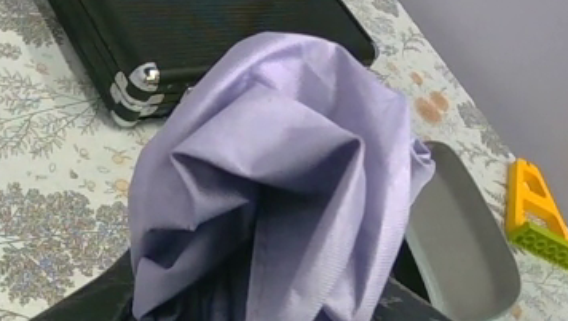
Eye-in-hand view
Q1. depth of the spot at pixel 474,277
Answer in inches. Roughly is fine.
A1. ~25 inches

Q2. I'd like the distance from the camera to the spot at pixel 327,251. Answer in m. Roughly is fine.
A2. ~0.09 metres

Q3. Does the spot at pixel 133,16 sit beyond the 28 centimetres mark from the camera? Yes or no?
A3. yes

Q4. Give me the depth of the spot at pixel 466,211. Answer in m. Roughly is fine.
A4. ~0.65 metres

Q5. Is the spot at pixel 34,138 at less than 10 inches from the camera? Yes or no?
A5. no

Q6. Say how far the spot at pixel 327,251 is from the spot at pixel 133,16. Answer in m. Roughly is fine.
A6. ~0.47 metres

